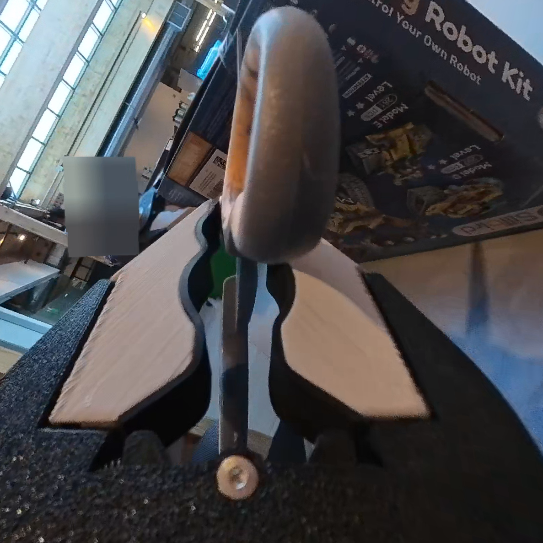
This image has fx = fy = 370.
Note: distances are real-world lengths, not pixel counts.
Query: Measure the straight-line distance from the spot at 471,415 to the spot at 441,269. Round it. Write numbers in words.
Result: twenty-six centimetres
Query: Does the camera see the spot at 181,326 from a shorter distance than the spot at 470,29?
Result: yes
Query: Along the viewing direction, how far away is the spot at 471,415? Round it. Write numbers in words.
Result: seven centimetres
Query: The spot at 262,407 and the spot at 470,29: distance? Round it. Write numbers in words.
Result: forty-one centimetres
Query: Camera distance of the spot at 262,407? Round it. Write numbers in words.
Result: forty-six centimetres
